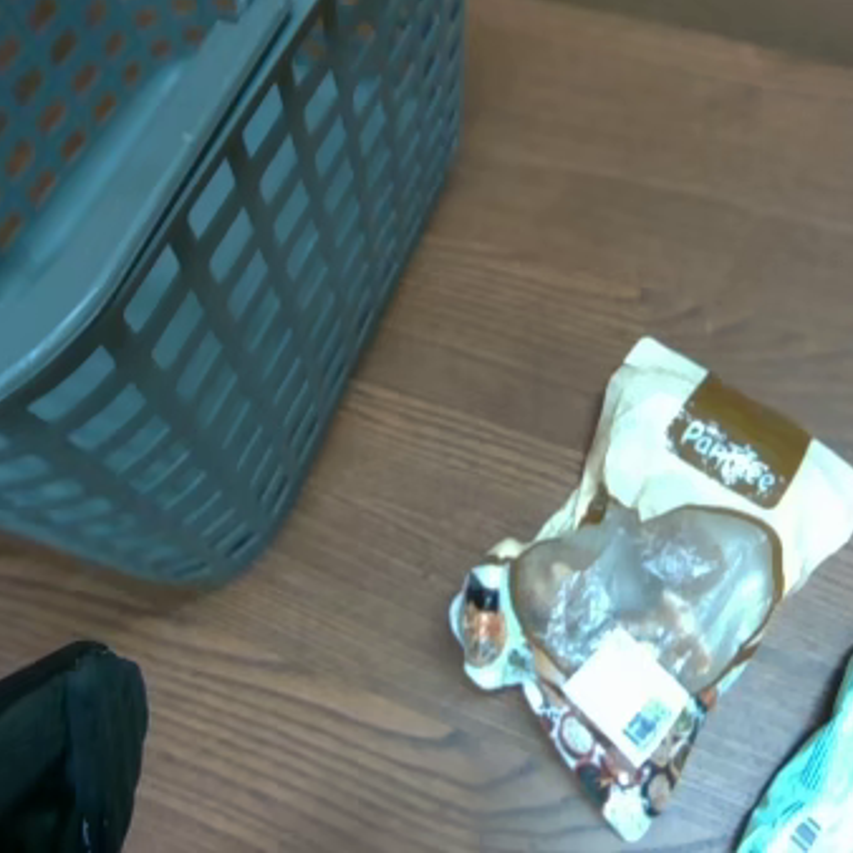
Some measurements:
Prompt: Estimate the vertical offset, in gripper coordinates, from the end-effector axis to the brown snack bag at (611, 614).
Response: 0.189 metres down

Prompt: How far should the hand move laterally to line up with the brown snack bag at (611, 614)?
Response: 0.042 metres right

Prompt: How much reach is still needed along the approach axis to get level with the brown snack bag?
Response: about 0.233 metres

